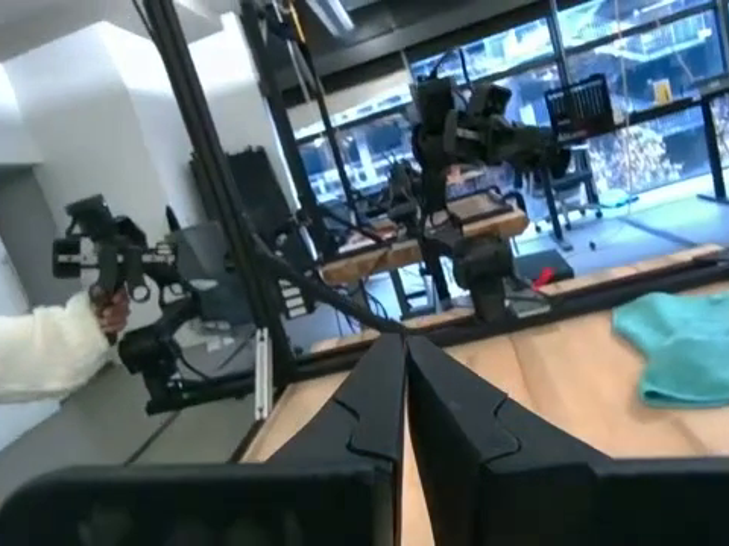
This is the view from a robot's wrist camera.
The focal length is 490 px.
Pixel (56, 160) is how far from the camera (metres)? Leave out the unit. 4.02
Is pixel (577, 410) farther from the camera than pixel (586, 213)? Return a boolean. false
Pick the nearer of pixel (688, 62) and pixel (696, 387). pixel (696, 387)
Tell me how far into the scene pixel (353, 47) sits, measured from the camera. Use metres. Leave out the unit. 4.11
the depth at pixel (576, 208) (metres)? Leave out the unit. 4.08
